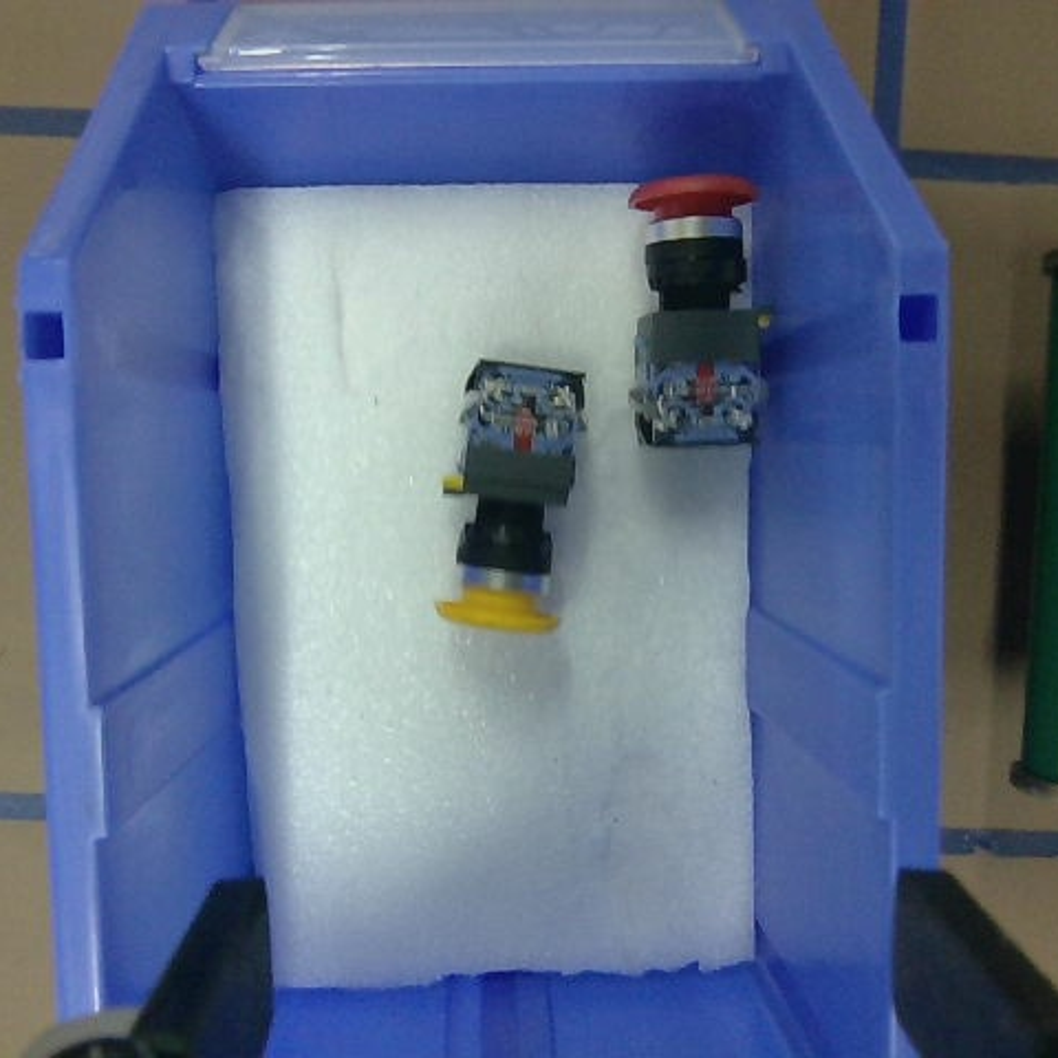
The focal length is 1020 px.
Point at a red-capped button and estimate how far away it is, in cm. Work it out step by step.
Location: (710, 192)
Opposite edges: (631, 199), (756, 194)
Size in pixels = sqrt((756 - 631)**2 + (199 - 194)**2) = 125 px
Real size ~ 3.7 cm
Distance = focal length * real size / size in pixels = 1020 * 3.7 / 125 = 30.2 cm
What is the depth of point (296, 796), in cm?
31.9
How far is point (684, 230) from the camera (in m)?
0.30
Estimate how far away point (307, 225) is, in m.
0.32
